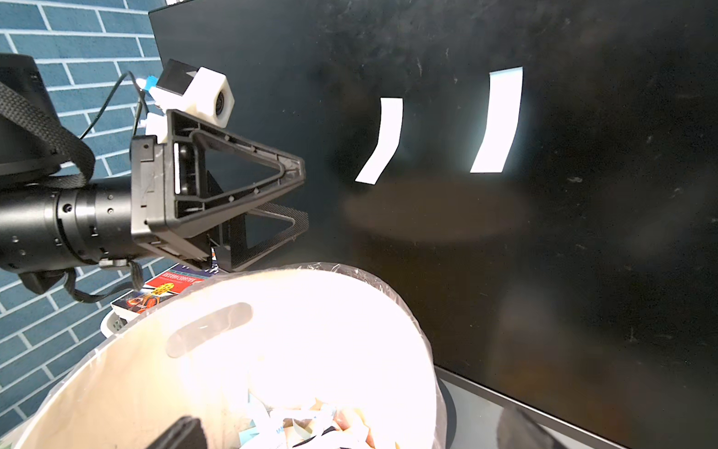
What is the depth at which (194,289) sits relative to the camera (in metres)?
0.298

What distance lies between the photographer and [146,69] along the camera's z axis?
67.5 cm

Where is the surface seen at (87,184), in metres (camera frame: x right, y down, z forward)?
(-0.183, -0.025, 0.198)

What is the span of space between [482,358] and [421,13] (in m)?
0.287

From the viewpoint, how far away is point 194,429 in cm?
8.5

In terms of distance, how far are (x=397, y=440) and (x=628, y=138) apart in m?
0.298

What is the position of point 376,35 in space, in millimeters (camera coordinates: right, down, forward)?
(13, -137, 254)

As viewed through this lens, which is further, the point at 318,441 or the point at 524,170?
the point at 318,441

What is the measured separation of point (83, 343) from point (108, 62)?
0.550 metres

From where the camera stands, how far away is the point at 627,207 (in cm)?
21.0

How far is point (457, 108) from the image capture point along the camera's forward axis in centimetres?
24.2

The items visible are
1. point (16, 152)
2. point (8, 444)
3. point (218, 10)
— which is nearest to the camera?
point (16, 152)

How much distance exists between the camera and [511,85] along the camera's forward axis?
0.220 metres

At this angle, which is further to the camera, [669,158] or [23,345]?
[23,345]

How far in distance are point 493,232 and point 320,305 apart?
0.178 m

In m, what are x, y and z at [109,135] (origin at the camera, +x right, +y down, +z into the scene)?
(-0.522, -0.172, 0.626)

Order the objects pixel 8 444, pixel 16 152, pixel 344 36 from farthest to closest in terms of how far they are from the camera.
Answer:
1. pixel 8 444
2. pixel 344 36
3. pixel 16 152

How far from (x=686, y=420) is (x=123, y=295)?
0.856 meters

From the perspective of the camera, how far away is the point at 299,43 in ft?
0.954

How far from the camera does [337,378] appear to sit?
1.148 feet

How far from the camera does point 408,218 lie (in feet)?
0.970

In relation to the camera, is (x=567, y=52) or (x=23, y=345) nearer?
(x=567, y=52)

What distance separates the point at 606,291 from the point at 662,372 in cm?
6.6
